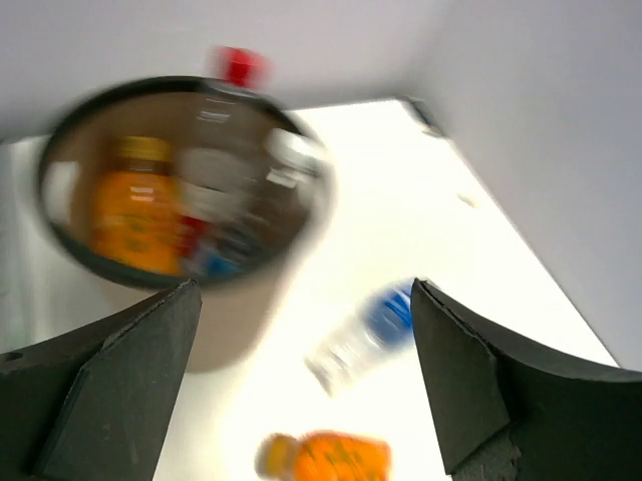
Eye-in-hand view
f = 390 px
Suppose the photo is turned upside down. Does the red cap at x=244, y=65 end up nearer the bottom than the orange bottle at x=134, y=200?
Yes

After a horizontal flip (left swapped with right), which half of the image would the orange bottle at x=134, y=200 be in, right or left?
Right

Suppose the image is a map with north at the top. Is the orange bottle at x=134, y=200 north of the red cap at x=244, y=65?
No

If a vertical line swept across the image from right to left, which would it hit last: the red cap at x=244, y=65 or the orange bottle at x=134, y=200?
The orange bottle

